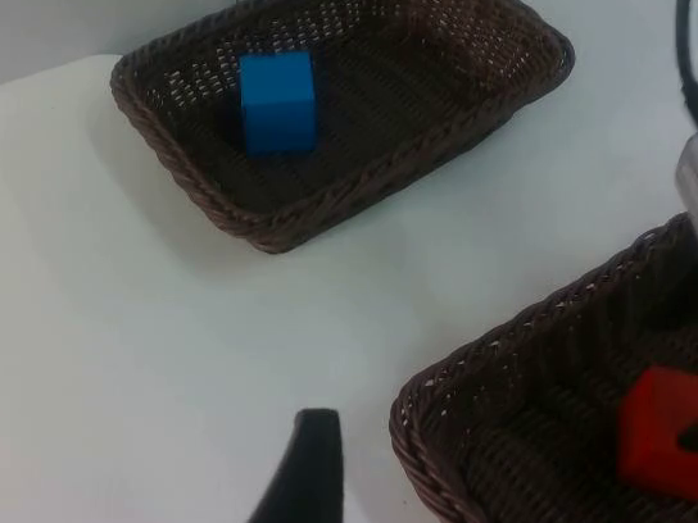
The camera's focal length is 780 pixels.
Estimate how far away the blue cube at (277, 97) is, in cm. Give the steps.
True size ≈ 6.7 cm
Edge pixels: (274, 55), (282, 150)
Apparent size = √((282 - 274)² + (150 - 55)²) = 95 px
Depth = focal length · true size / apparent size = 780 · 6.7 / 95 = 55.0 cm
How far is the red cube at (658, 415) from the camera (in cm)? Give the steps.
True size ≈ 6.7 cm
Edge pixels: (658, 367), (658, 491)
Apparent size = 491 - 367 = 124 px
Depth = focal length · true size / apparent size = 780 · 6.7 / 124 = 42.1 cm
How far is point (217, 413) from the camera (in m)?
0.474
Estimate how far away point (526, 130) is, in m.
0.608
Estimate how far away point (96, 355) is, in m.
0.499
